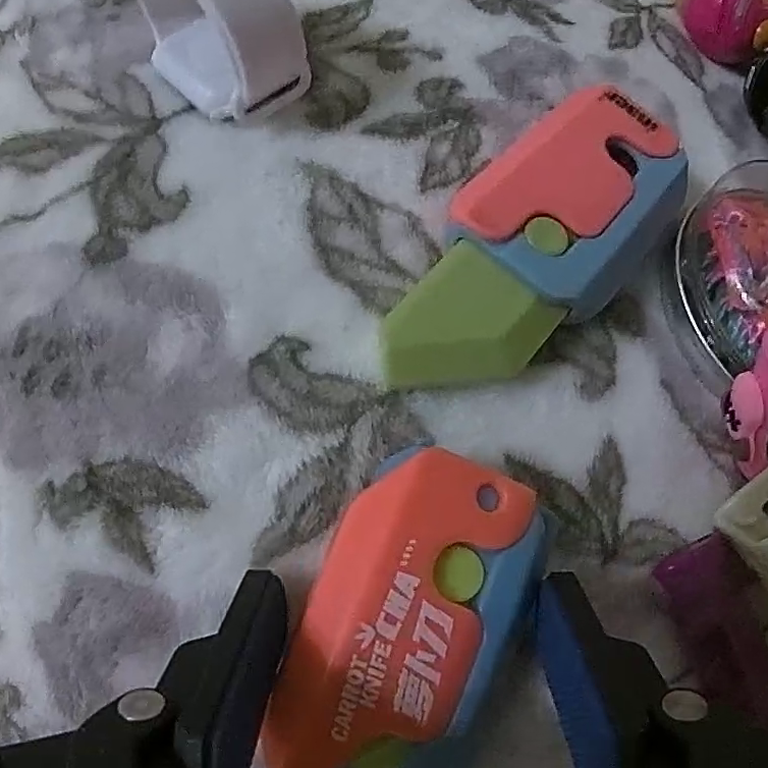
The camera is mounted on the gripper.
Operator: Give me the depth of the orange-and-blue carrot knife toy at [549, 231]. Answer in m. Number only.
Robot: 0.131
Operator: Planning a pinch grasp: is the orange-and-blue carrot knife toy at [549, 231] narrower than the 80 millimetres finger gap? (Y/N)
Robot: Y
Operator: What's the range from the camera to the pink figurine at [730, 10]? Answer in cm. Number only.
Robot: 16.0
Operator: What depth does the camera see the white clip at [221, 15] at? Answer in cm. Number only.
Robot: 11.4
